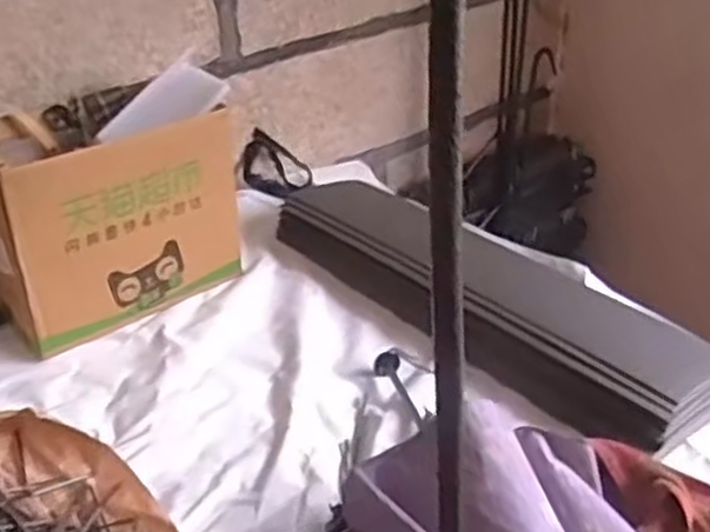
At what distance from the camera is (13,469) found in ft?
2.634

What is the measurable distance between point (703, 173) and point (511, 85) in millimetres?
564

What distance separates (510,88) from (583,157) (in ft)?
1.267

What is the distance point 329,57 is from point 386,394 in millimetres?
639

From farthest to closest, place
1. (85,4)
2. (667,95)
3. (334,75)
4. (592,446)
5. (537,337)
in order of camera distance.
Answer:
(667,95)
(334,75)
(85,4)
(537,337)
(592,446)

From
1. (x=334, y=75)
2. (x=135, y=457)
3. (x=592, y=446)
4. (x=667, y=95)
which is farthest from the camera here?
(x=667, y=95)

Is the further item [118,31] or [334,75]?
[334,75]

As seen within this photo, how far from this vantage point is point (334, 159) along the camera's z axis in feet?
4.650

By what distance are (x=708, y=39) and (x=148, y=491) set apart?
1.386 m

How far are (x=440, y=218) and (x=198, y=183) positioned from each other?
2.539ft

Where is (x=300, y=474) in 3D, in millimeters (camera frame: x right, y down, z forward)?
(-52, 201, 801)

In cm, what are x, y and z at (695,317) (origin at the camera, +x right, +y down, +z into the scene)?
(73.4, 11.1, 183.4)

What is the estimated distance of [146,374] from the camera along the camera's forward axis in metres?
0.929

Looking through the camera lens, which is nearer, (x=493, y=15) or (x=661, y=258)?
(x=493, y=15)

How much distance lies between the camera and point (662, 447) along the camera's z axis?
2.623 feet

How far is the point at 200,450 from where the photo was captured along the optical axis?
83.2cm

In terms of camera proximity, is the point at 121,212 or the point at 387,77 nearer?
the point at 121,212

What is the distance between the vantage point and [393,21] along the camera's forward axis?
141.0 centimetres

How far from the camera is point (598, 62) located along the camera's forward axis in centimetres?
183.3

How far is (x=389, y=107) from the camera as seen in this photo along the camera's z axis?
4.851 feet

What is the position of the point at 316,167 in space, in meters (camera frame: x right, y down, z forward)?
(-0.063, -0.159, 1.348)

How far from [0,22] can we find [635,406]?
834 millimetres

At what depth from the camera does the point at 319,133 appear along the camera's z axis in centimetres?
137.8
